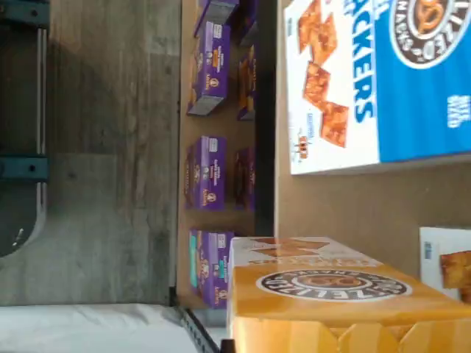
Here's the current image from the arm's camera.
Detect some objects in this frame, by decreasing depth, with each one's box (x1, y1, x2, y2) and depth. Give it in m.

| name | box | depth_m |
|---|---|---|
| purple snack box | [237, 45, 257, 121] | 0.966 |
| purple snack box | [238, 0, 258, 46] | 0.965 |
| purple snack box | [234, 148, 255, 210] | 0.943 |
| purple snack box | [187, 21, 230, 115] | 0.830 |
| purple snack box | [190, 229, 235, 309] | 0.817 |
| purple snack box | [185, 136, 227, 210] | 0.816 |
| blue and white cracker box | [284, 0, 471, 174] | 0.254 |

